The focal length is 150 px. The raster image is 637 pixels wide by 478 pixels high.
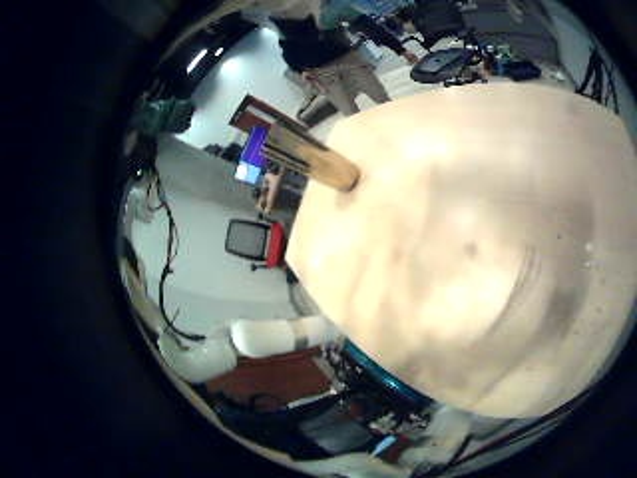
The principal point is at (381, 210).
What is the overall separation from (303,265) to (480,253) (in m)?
0.59

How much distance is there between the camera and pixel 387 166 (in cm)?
40.3

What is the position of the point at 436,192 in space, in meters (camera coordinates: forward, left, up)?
(0.298, -0.113, 0.038)

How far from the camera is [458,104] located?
0.32 meters

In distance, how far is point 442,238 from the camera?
10.47 inches

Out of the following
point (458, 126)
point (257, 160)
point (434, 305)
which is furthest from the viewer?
point (257, 160)

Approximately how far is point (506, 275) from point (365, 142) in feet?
1.76

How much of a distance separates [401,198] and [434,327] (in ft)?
0.92

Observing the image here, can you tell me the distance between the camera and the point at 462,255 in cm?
23.6

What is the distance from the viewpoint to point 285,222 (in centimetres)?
216.6

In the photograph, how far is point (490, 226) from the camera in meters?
0.22

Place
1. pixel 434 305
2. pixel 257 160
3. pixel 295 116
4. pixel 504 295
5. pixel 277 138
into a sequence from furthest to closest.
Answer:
pixel 295 116
pixel 257 160
pixel 277 138
pixel 434 305
pixel 504 295

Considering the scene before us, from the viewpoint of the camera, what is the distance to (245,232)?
4.530 ft

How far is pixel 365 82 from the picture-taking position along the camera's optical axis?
89.8cm

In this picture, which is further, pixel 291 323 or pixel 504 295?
pixel 291 323

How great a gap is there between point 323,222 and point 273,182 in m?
1.09

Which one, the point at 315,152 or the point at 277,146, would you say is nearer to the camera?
the point at 277,146

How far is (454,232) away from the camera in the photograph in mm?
256

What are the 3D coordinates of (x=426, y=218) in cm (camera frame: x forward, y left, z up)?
(29.6, -9.1, -1.6)

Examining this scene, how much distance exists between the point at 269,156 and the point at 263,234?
1.79 metres

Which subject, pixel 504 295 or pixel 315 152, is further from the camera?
pixel 315 152

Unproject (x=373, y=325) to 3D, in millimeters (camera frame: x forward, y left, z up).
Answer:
(290, 21, -265)

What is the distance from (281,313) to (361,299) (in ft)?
6.73
